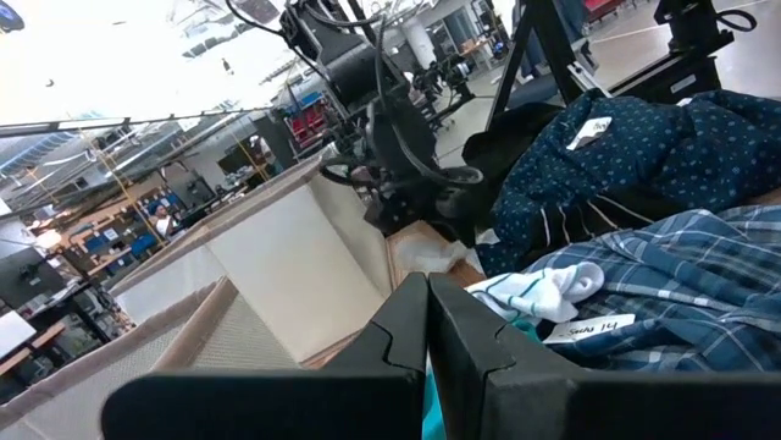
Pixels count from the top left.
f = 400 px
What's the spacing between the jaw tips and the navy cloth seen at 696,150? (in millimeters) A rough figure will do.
358 millimetres.

